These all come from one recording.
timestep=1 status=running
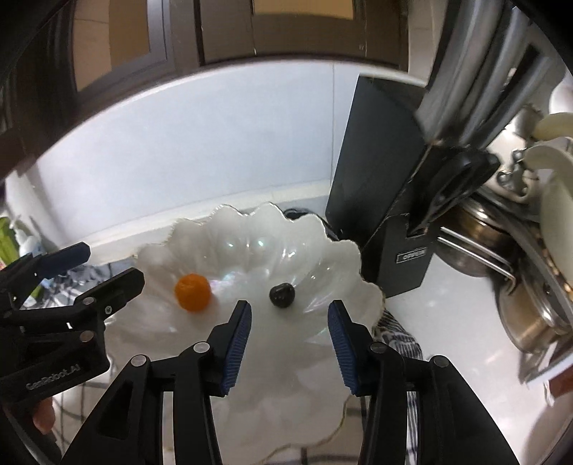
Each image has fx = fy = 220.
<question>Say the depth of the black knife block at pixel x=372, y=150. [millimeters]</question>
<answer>I'd say 166 mm.</answer>
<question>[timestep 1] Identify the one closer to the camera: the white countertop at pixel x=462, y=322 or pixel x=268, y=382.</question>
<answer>Pixel x=268, y=382.</answer>
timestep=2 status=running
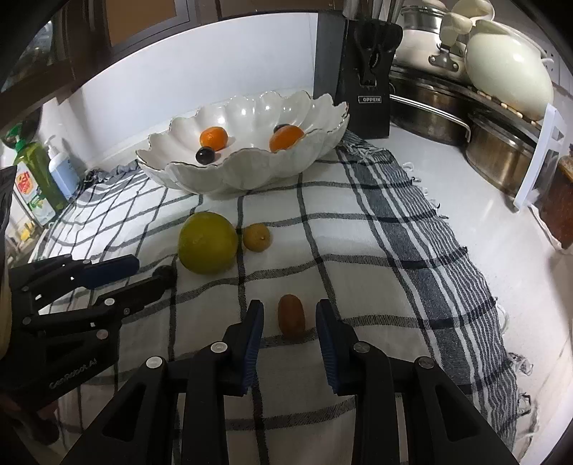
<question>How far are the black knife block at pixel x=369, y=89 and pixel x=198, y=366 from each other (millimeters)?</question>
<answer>My estimate is 368 mm.</answer>
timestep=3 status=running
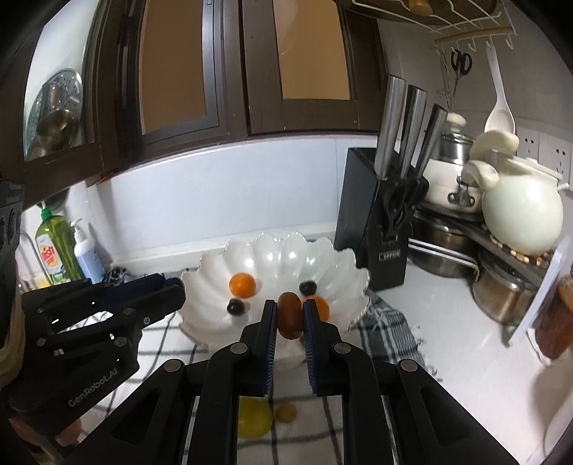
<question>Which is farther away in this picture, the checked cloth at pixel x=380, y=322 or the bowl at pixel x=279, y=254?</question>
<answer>Probably the bowl.</answer>
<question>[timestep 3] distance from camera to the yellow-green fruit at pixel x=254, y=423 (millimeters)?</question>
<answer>I'd say 154 mm.</answer>
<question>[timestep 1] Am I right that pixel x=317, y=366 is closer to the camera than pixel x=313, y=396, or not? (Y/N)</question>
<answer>N</answer>
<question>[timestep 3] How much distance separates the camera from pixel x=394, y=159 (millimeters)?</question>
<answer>I'd say 252 mm.</answer>
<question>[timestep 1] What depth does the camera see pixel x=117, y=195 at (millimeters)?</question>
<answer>I'd estimate 265 mm.</answer>
